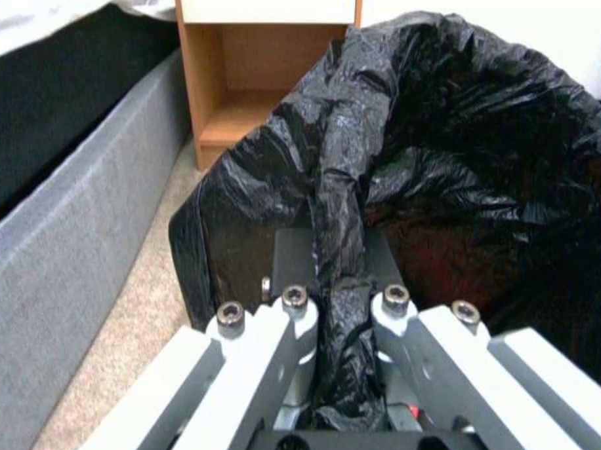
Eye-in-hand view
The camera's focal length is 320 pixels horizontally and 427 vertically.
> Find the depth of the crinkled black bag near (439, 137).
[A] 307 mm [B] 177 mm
[B] 177 mm
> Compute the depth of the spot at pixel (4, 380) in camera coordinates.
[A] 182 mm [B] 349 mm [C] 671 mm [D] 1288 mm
[B] 349 mm
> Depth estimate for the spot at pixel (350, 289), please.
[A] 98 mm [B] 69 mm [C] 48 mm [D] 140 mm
[A] 98 mm
